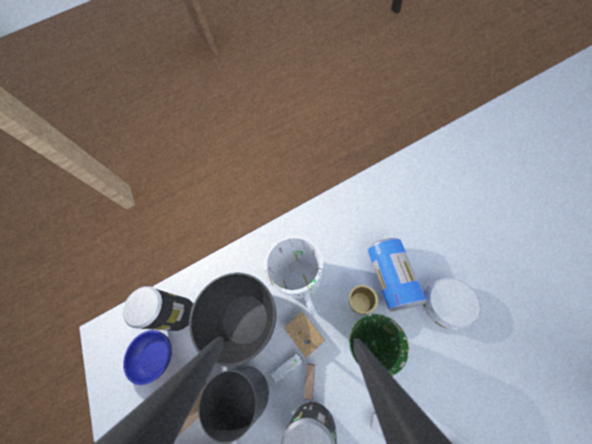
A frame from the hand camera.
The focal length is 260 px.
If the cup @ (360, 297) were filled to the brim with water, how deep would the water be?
~5.0 centimeters

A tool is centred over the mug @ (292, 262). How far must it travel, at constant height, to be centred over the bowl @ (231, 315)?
~13.5 centimeters

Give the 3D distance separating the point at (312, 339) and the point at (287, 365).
~6.3 centimeters

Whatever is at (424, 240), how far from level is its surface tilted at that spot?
~0 degrees

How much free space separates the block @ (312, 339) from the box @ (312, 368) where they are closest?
~1.0 centimeters

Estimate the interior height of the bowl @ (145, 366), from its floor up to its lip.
~2.3 centimeters

